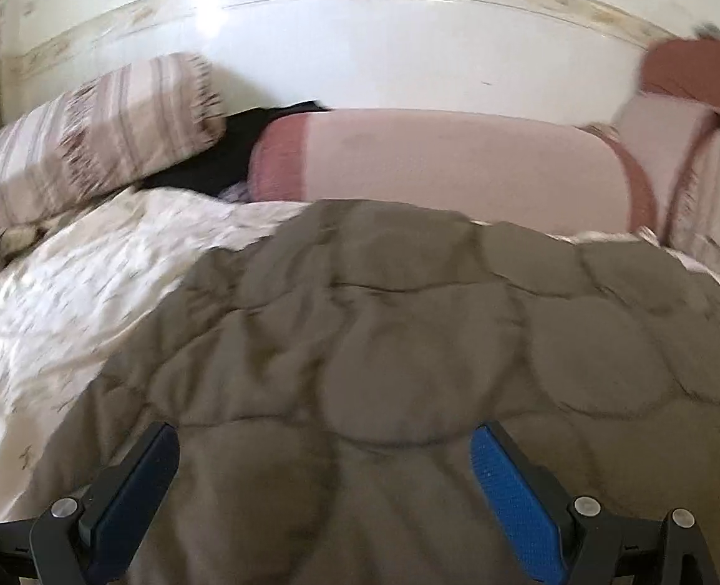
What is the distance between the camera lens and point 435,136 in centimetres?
63.0

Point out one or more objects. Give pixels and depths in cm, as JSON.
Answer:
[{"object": "pink bolster", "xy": [442, 170], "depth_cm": 62.0}, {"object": "jacket", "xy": [392, 401], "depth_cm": 15.0}]

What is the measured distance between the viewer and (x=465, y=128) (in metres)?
0.644

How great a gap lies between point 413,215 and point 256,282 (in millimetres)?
115

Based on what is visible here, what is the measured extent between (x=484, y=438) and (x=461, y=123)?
0.679m

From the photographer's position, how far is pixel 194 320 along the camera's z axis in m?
0.217

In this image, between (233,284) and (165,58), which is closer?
(233,284)

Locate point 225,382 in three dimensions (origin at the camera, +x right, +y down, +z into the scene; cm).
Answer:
(-6.2, 4.1, 16.5)

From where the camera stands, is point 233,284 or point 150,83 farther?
point 150,83

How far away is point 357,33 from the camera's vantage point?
0.756 m

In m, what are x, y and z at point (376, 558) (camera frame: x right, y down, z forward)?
(0.007, 0.081, 0.097)

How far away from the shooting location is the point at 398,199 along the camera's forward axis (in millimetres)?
626

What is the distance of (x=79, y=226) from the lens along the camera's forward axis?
1.784ft

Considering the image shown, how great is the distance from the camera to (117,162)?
567 millimetres

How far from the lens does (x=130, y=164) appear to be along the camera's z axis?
0.584 meters

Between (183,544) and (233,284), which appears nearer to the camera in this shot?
(183,544)

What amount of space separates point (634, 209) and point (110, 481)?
0.860 m

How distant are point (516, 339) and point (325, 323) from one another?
9.7cm
